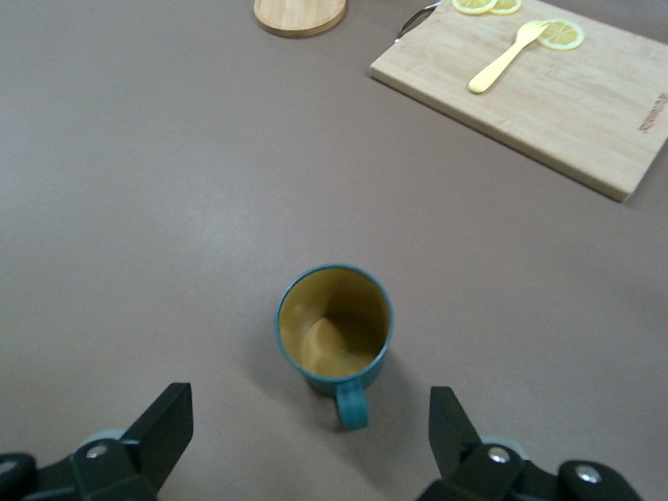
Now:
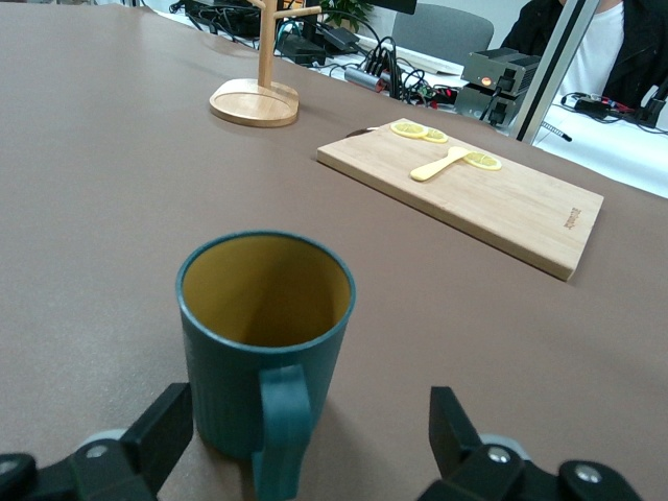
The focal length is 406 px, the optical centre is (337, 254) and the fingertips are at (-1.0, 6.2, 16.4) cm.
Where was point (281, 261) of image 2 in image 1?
[339, 279]
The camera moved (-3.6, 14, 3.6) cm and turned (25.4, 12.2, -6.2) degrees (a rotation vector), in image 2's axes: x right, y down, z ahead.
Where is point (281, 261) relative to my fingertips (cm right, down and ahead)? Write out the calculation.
In image 1: (339, 279)
Lens distortion: small
Without the rotation = (339, 279) rotated by (-25.4, -12.2, 6.2) degrees = (230, 477)
Shift in y = 477 − 261 = 216 px
Pixels from centre = 477 − 254 = 223 px
Depth = (focal length × move down − pixels from centre × move ahead) / shift = (406 × 14 − 223 × 3.6) / 216 = (5684 − 802.8) / 216 = 4881.2 / 216 = 22.6 cm
Right of the camera = (x − centre x) × depth / focal length = (281 − 337) × 22.6 / 406 = -3.1 cm
Down from the camera = (y − centre y) × depth / focal length = (261 − 254) × 22.6 / 406 = 0.4 cm
Offset = (right, down, depth) − fingertips = (-3.1, 0.4, 22.6) − (-1.0, 6.2, 16.4) = (-2.1, -5.8, 6.2) cm
Is that point where the fingertips would close? no
